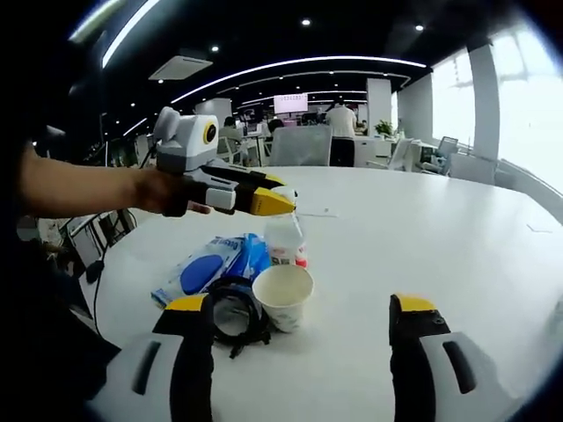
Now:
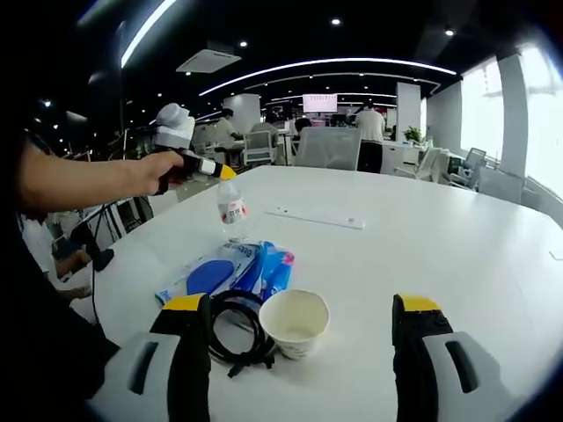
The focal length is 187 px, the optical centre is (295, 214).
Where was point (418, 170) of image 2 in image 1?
[390, 161]
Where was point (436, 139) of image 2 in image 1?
[408, 130]
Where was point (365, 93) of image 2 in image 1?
[335, 91]
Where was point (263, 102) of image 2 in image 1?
[234, 106]
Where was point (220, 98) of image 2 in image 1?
[192, 105]
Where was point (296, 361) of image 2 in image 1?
[291, 334]
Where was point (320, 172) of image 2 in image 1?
[294, 170]
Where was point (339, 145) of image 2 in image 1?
[312, 143]
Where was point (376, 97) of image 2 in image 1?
[347, 93]
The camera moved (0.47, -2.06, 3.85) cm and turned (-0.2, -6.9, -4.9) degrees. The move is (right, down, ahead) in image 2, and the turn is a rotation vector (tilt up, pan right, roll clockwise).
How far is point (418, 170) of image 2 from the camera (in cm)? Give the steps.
Same point in image 1: (390, 161)
Lens distortion: too large to triangulate
Depth ~ 162.3 cm
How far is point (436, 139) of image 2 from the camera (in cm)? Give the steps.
Same point in image 1: (408, 130)
Lens distortion: too large to triangulate
Depth ~ 345.8 cm
